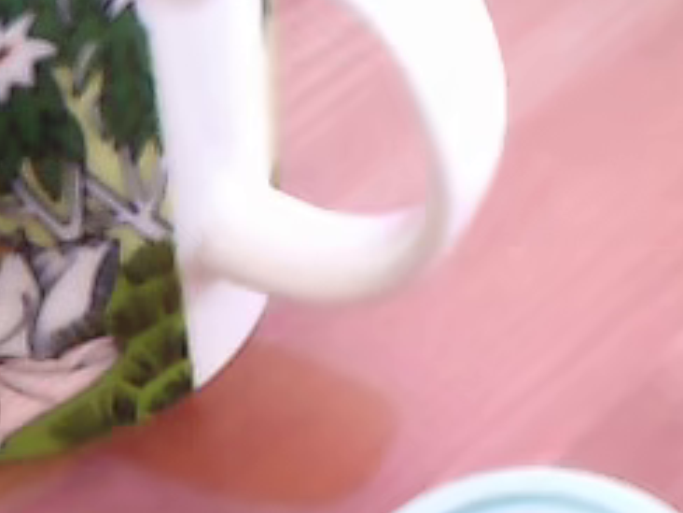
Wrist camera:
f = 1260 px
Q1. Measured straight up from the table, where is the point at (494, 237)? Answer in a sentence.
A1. Its height is 0.0 centimeters.

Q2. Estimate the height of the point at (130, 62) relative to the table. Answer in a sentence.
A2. It's 5.6 centimeters up.

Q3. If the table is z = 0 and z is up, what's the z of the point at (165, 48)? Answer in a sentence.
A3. It's 5.6 centimeters up.

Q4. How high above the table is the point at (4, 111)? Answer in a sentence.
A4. Its height is 5.6 centimeters.

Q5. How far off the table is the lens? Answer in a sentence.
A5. It's 13.1 centimeters up.

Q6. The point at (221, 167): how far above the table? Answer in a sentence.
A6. Its height is 3.7 centimeters.

